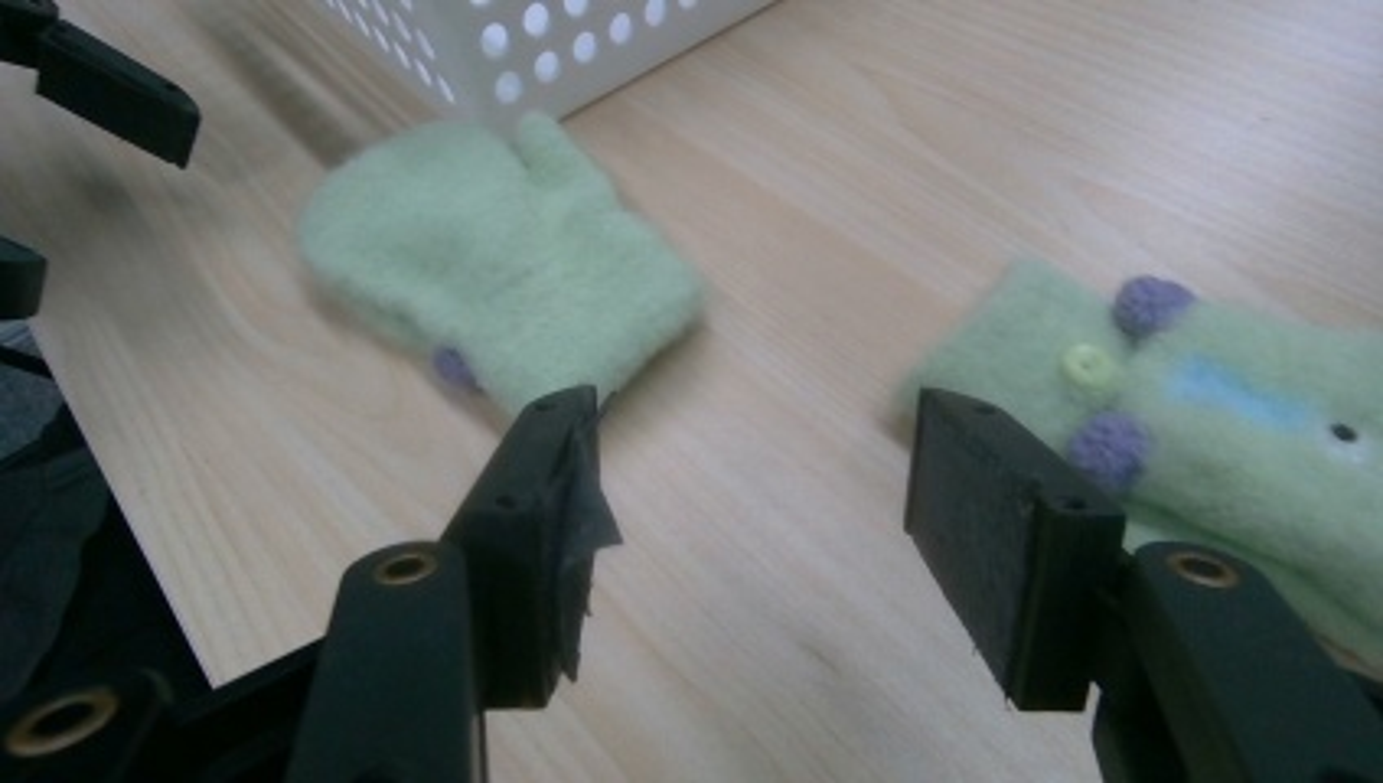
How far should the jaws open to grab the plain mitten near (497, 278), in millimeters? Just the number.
71
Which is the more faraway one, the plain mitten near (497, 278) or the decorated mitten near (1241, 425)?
plain mitten
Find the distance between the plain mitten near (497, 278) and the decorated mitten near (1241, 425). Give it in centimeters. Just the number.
16.6
